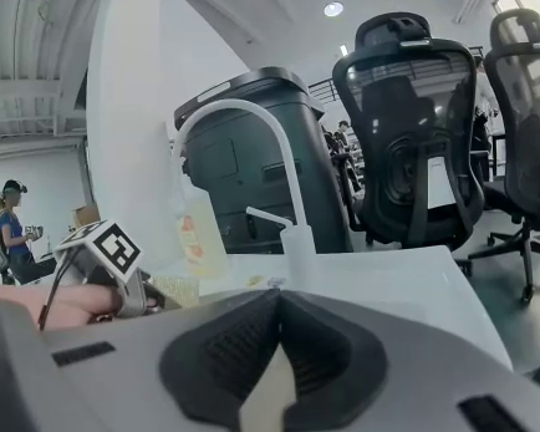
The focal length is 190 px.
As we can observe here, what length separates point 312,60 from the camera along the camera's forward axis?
3.979m

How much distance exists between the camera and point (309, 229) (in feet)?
1.037

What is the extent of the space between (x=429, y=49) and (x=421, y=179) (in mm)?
414

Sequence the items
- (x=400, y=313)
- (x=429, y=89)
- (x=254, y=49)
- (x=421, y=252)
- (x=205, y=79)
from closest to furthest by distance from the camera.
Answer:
(x=400, y=313) → (x=421, y=252) → (x=429, y=89) → (x=205, y=79) → (x=254, y=49)

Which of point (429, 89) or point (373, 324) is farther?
point (429, 89)

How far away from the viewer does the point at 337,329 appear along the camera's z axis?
0.066 meters

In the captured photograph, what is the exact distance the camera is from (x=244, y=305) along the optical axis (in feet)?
0.290

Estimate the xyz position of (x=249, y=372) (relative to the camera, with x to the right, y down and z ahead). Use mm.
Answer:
(-12, 80, 82)

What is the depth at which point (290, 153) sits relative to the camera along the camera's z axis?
287 millimetres

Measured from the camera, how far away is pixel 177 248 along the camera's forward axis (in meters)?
0.622

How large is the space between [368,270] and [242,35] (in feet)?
19.552

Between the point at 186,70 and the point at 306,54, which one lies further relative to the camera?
the point at 306,54

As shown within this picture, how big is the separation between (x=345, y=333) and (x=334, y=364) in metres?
0.017

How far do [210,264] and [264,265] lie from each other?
0.128 meters

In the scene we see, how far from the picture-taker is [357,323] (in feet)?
0.221

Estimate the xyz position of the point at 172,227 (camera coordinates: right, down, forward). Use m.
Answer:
(-0.335, 0.041, 0.616)

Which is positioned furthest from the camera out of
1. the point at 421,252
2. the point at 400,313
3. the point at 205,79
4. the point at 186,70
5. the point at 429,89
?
the point at 205,79

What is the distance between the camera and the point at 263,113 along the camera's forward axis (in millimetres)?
274

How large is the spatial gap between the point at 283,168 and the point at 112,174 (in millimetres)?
509

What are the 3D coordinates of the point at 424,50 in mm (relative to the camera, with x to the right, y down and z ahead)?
(450, -483, 325)

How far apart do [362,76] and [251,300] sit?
0.661 metres

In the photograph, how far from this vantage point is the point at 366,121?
520 millimetres
